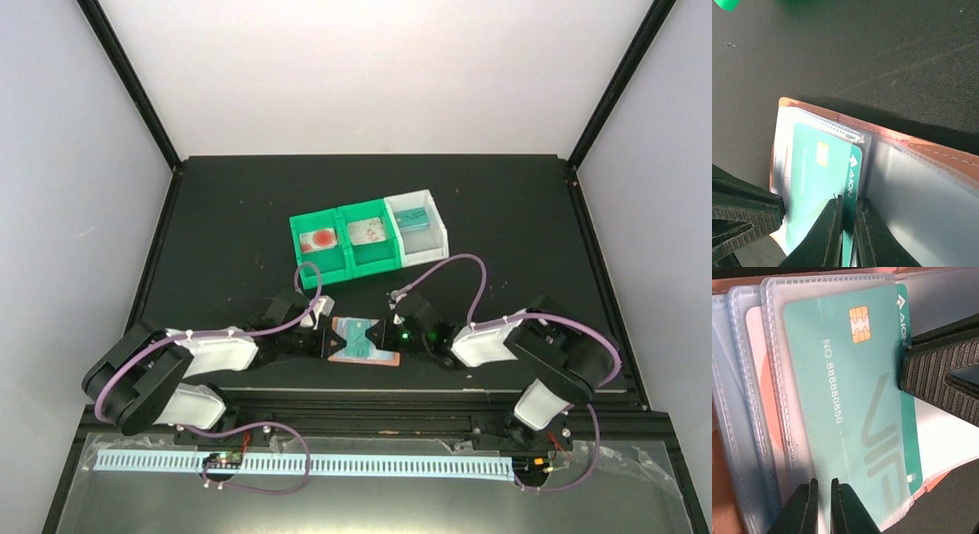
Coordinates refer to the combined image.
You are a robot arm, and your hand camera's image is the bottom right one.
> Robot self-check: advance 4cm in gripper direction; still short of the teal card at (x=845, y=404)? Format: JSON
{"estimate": false}
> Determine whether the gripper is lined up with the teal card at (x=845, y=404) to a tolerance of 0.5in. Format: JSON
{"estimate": false}
